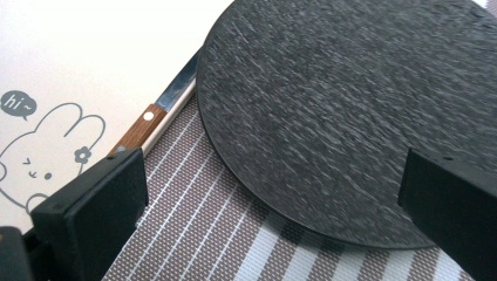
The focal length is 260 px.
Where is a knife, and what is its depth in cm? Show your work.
Pixel: (147, 129)
Opposite edges: (153, 103), (173, 119)
Apparent size = √((173 − 153)² + (119 − 103)²) = 26 px
True size ≈ 1.7 cm
Depth = focal length × true size / apparent size = 260 × 1.7 / 26 = 17.0 cm
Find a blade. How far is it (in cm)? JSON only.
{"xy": [183, 79], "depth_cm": 18.1}
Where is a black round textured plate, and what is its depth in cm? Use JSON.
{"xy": [342, 81], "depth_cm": 17.4}
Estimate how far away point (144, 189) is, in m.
0.087
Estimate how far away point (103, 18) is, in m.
0.221
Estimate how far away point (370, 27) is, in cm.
18.9
